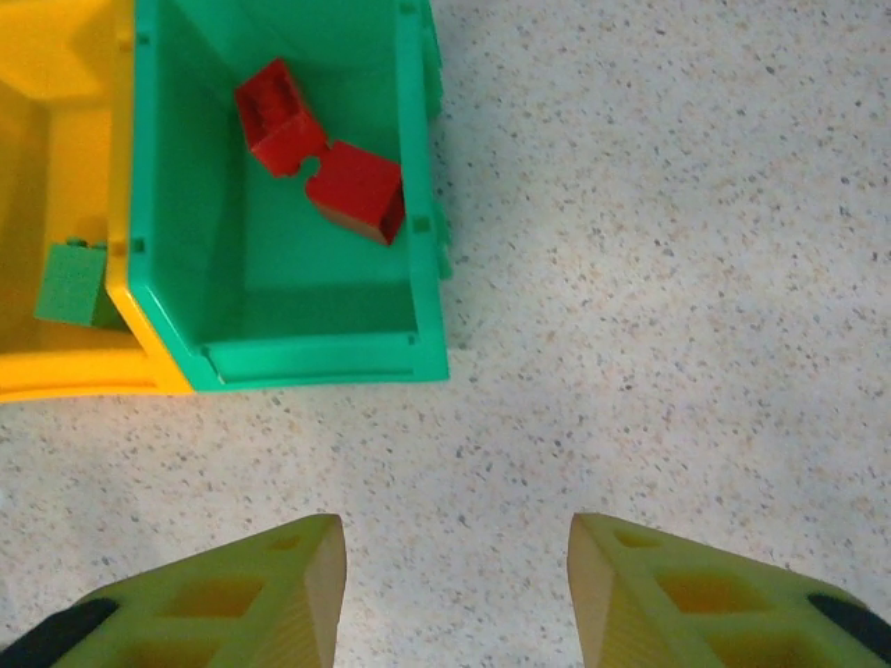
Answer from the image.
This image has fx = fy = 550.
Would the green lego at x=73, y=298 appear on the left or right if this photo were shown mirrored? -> right
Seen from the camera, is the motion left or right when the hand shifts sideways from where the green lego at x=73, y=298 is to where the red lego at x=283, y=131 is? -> right
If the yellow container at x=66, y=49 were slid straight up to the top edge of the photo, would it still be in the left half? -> yes
